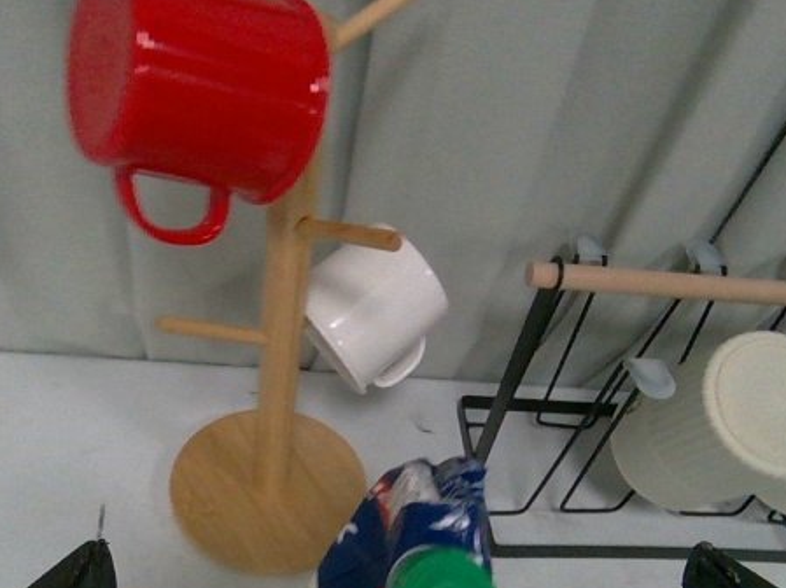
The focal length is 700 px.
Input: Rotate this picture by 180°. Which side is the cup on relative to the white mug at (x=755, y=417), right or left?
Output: Right
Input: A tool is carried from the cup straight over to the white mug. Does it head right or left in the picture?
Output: Right
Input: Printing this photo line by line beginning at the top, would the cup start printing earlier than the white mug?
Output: Yes
